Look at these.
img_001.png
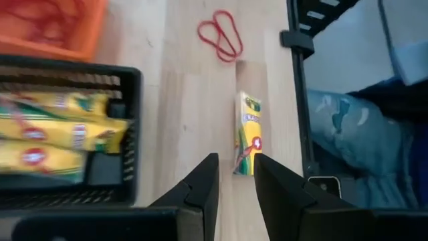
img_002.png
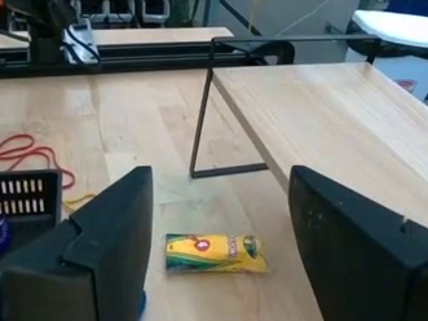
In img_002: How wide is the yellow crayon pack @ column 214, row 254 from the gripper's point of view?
About 3 cm.
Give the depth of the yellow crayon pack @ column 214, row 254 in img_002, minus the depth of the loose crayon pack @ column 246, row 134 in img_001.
16 cm.
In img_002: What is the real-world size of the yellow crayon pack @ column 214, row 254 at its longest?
About 9 cm.
